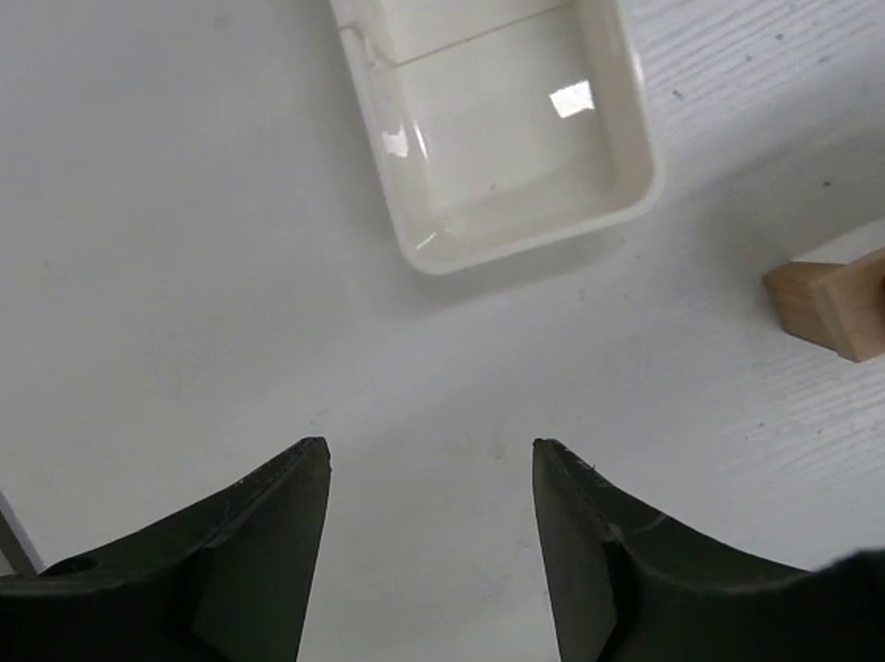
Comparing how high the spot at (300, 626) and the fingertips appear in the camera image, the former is lower.
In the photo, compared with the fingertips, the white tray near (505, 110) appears higher.
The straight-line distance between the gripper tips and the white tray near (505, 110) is 18.4 centimeters.
